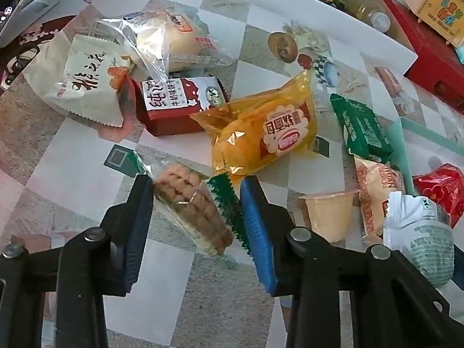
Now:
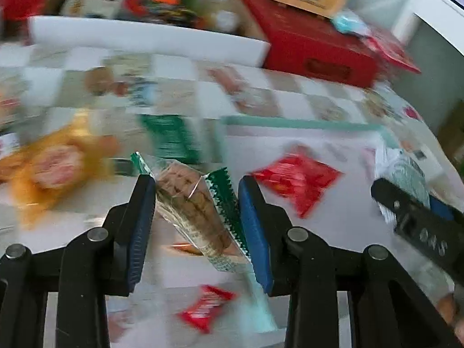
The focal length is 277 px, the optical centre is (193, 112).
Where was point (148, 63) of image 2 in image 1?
[325, 42]
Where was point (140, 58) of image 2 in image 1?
[316, 35]
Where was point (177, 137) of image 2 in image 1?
[372, 127]
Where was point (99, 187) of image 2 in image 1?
[298, 161]
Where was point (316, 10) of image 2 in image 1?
[446, 35]
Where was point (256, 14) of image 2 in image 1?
[402, 23]
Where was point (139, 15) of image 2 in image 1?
out of view
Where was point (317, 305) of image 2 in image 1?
on the gripper
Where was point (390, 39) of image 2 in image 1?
out of view
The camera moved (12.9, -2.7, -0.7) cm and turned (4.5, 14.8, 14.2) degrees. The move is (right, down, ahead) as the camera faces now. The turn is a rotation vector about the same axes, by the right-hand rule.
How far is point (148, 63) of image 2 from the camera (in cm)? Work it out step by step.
Match in image 1: (325, 42)
Lens distortion: too large to triangulate
Depth by eye ~ 39.2 cm
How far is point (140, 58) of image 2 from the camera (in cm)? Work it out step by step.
Match in image 1: (316, 35)
Lens distortion: too large to triangulate
Depth by eye ~ 39.7 cm
